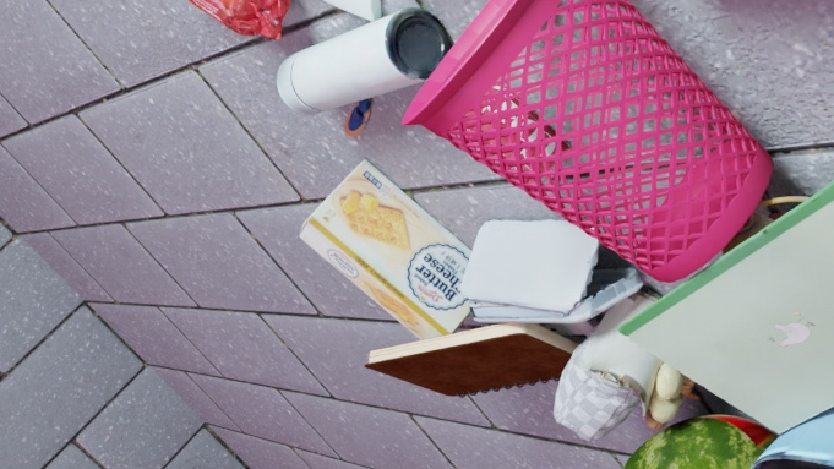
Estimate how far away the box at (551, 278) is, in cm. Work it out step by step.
Edge pixels: (460, 283), (642, 283)
True span ≈ 18.2 cm
Apparent span = 642 - 460 = 182 px
Focal length ≈ 1120 px
Depth = focal length · true span / apparent span = 1120 · 18.2 / 182 = 112.0 cm
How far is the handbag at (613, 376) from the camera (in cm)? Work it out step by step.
Edge pixels: (557, 422), (681, 374)
True span ≈ 13.5 cm
Apparent span = √((681 - 557)² + (422 - 374)²) = 133 px
Depth = focal length · true span / apparent span = 1120 · 13.5 / 133 = 113.7 cm
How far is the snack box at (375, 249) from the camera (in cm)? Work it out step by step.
Edge pixels: (330, 194), (469, 316)
True span ≈ 21.0 cm
Apparent span = √((469 - 330)² + (316 - 194)²) = 185 px
Depth = focal length · true span / apparent span = 1120 · 21.0 / 185 = 127.1 cm
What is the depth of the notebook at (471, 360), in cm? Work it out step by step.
Edge pixels: (386, 375), (574, 342)
True span ≈ 21.6 cm
Apparent span = √((574 - 386)² + (375 - 342)²) = 191 px
Depth = focal length · true span / apparent span = 1120 · 21.6 / 191 = 126.7 cm
